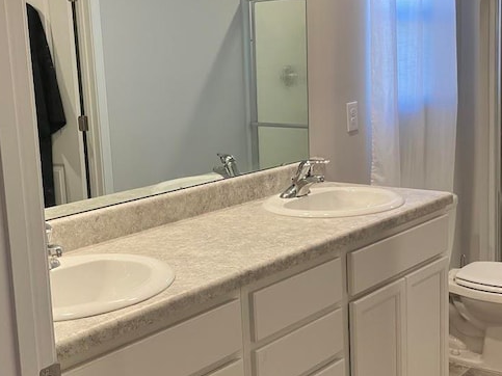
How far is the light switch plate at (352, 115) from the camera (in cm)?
297.9
